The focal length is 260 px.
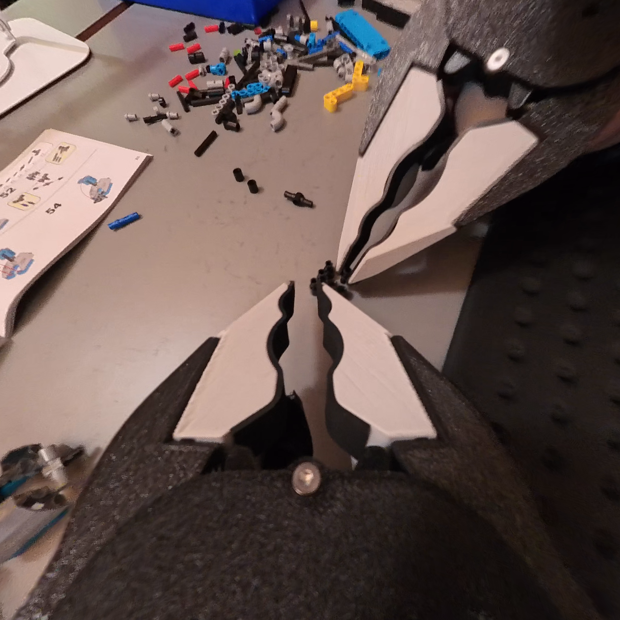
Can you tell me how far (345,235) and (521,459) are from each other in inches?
5.54

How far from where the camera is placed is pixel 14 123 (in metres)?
0.27

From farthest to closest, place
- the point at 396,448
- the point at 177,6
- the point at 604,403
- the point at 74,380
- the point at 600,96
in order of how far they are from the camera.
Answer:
the point at 177,6, the point at 74,380, the point at 604,403, the point at 600,96, the point at 396,448

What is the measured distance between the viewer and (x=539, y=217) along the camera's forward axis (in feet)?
0.56

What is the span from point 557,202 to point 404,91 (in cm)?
13.4

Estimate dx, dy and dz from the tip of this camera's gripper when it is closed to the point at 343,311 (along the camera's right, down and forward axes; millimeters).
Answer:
(14, 15, -44)

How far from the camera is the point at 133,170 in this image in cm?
23.0

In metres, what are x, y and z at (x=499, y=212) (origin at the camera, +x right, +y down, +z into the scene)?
(0.135, -0.070, 0.185)

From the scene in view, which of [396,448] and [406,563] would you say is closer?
[406,563]

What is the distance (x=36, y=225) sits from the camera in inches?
8.23

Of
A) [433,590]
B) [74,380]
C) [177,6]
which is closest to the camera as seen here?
[433,590]

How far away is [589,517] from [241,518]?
15.7 centimetres

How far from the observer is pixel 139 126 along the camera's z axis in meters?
0.26

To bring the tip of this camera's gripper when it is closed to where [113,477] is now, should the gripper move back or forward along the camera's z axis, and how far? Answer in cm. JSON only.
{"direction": "back", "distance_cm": 9.7}

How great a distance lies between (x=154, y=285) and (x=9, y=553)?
0.514 ft

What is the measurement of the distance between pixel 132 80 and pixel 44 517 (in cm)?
39.2

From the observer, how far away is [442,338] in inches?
6.46

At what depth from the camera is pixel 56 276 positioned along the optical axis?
20.0 centimetres

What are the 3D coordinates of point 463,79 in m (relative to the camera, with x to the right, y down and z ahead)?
(0.069, -0.103, 0.117)

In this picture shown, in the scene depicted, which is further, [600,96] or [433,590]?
[600,96]

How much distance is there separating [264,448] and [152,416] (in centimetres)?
3.1

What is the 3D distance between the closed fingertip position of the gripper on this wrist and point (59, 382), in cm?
17.6

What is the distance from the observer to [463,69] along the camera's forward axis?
11.0 cm

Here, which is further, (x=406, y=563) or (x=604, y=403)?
(x=604, y=403)

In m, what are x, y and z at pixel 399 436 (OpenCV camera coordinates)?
(0.022, 0.031, 0.063)

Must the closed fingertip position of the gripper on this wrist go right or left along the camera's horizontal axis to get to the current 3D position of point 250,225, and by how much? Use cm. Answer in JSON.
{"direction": "left", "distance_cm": 4.7}

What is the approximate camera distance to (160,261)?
19.9cm
